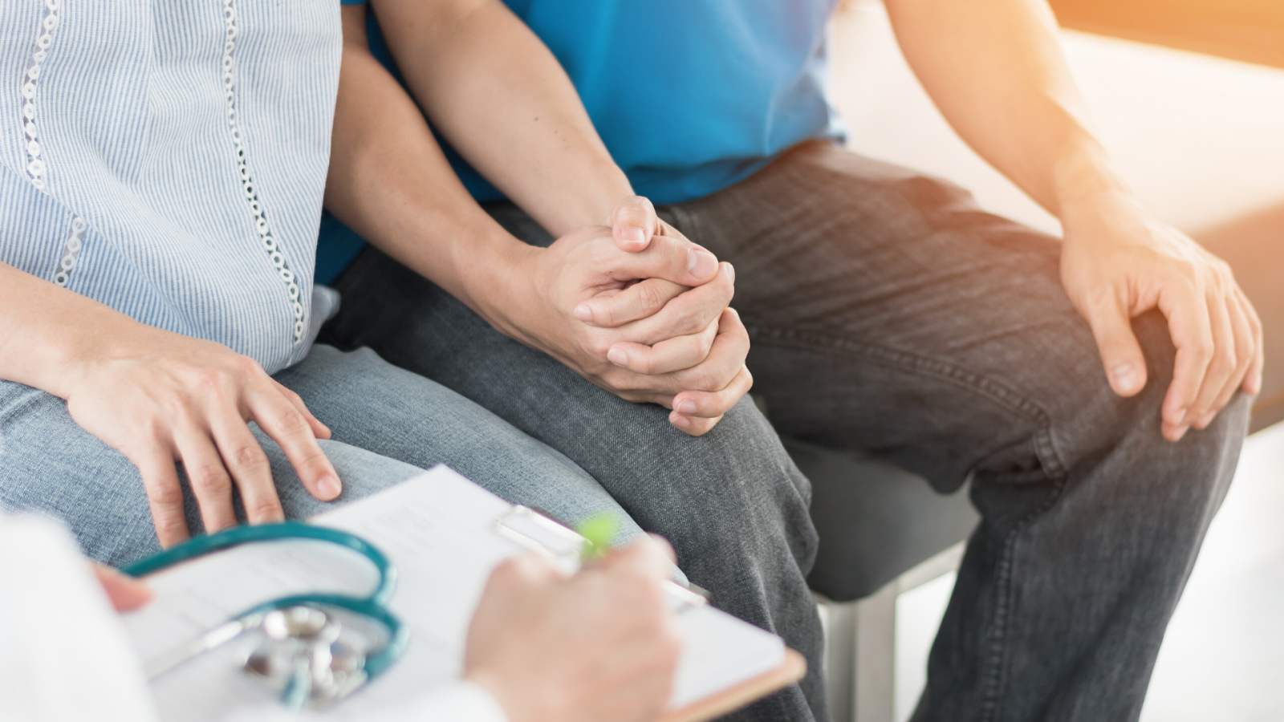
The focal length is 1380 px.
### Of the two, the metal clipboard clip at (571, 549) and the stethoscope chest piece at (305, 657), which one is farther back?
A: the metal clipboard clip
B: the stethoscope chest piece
A

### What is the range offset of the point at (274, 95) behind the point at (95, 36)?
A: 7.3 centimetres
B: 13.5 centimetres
B

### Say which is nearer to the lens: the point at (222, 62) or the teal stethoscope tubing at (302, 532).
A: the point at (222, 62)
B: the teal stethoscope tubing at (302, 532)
B

